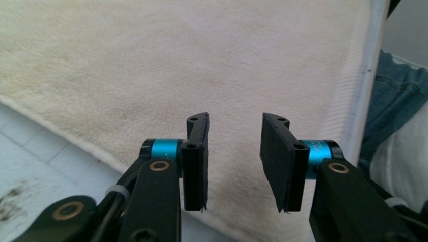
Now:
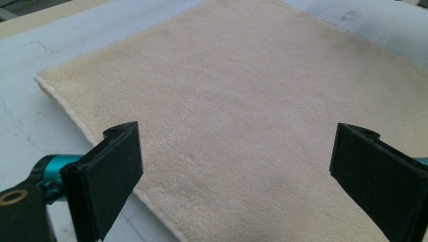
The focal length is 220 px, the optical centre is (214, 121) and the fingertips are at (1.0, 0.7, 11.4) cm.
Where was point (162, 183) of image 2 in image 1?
[30, 86]
